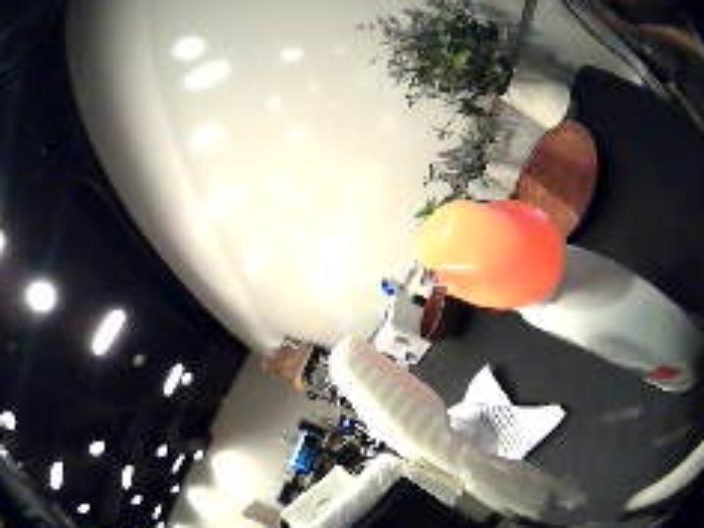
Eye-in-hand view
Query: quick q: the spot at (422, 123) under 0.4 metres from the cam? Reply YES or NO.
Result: NO
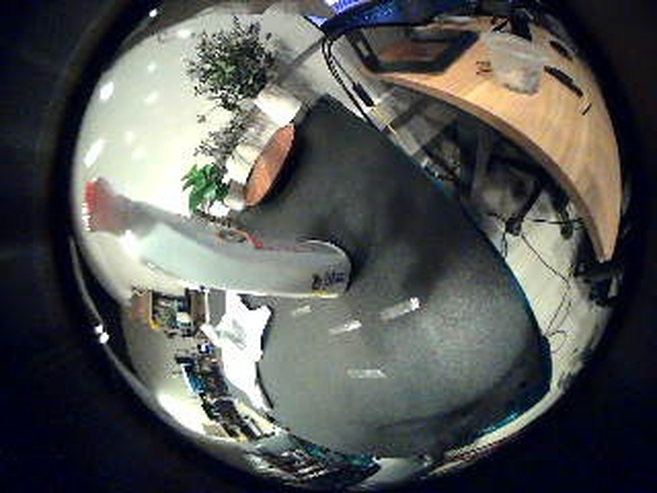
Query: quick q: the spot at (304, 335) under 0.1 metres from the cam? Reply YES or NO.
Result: NO
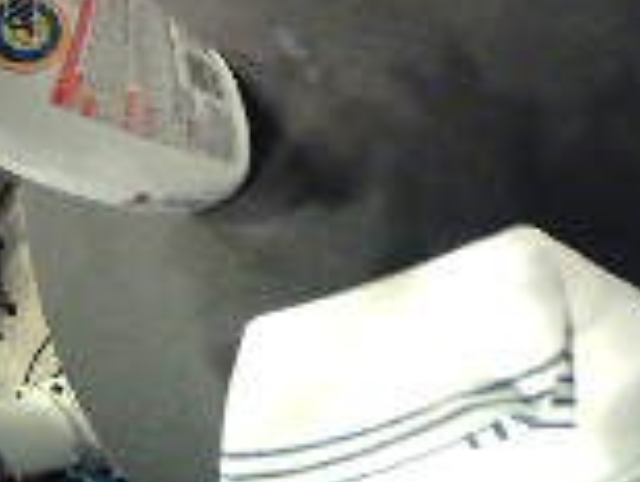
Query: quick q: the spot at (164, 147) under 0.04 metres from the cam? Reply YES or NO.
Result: NO
